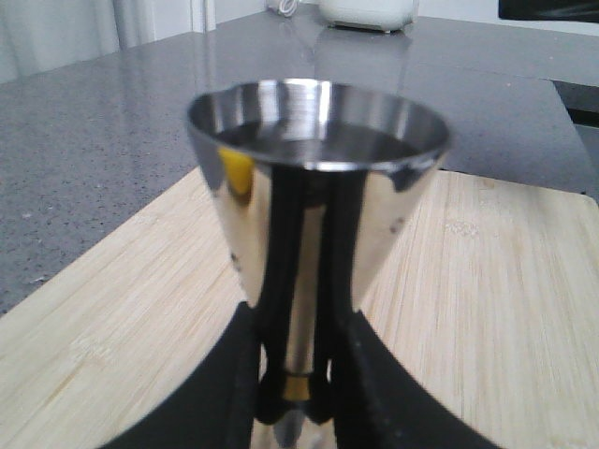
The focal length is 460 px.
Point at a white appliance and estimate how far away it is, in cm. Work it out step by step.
Position in the image: (387, 16)
Edges: (323, 15), (412, 15)
Size in pixels = 412 − 323 = 89 px
True size ≈ 18.3 cm
Depth = focal length × true size / size in pixels = 460 × 18.3 / 89 = 94.6 cm
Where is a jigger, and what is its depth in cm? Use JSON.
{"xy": [316, 167], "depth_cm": 6.1}
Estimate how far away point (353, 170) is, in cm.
6.2
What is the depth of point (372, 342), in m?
0.088
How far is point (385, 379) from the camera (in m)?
0.079
